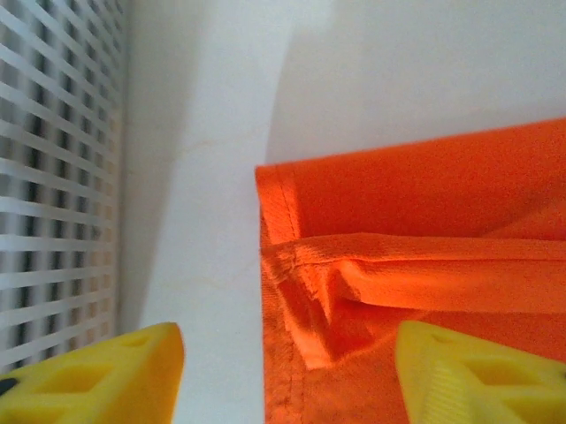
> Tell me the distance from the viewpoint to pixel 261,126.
Estimated at 0.171 metres.
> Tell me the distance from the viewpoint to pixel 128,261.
Estimated at 0.177 metres.
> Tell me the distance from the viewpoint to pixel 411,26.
Estimated at 0.162 metres.
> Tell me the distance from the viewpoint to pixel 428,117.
Estimated at 0.156 metres.
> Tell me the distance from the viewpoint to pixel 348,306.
Estimated at 0.142 metres.
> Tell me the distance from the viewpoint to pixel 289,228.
Estimated at 0.151 metres.
